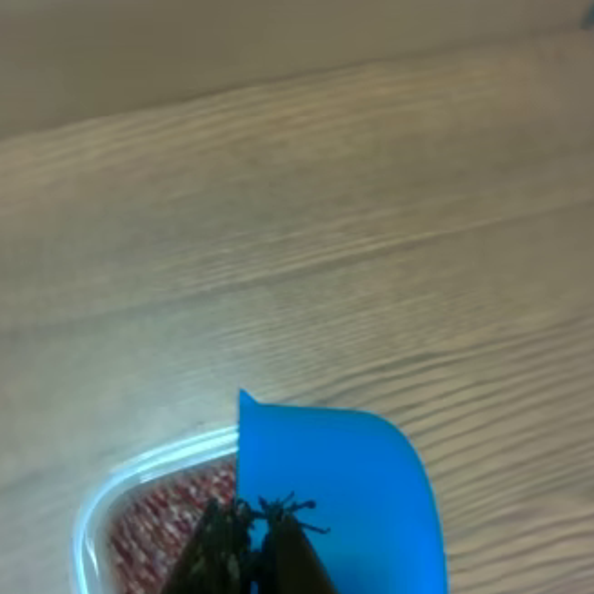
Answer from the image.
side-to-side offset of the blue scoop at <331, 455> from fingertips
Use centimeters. Approximately 1.7 cm to the right.
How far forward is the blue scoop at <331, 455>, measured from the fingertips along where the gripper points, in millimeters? Something like 50 mm.
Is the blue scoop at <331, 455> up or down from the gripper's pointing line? Shift down.
